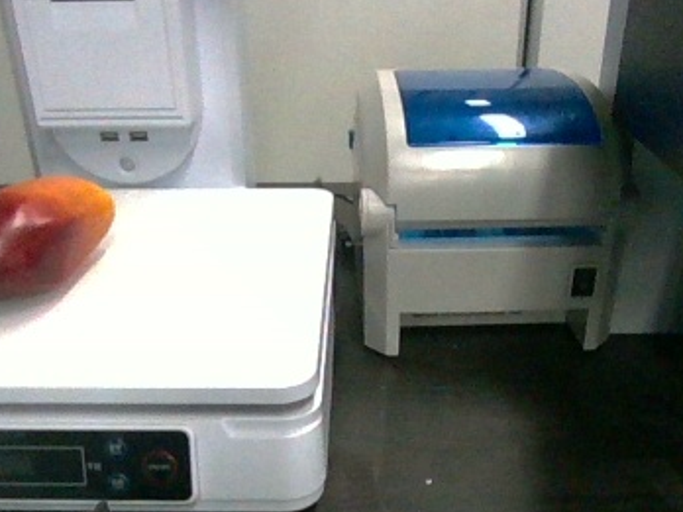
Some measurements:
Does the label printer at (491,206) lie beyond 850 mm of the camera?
Nope.
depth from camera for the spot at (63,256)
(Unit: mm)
441 mm.
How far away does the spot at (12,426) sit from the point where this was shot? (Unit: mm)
367 mm.
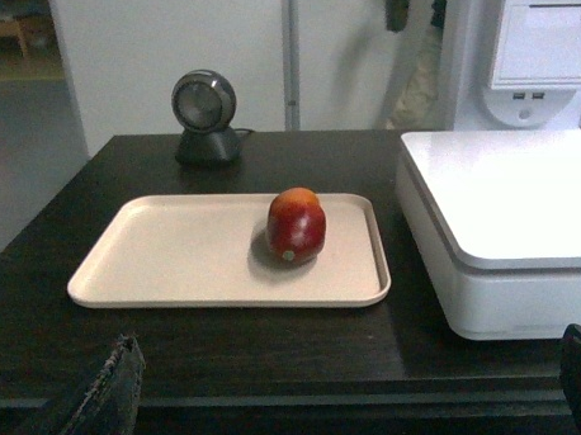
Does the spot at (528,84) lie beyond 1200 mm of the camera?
Nope.
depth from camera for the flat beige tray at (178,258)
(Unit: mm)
539 mm.
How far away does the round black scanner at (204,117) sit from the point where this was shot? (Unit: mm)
758 mm.
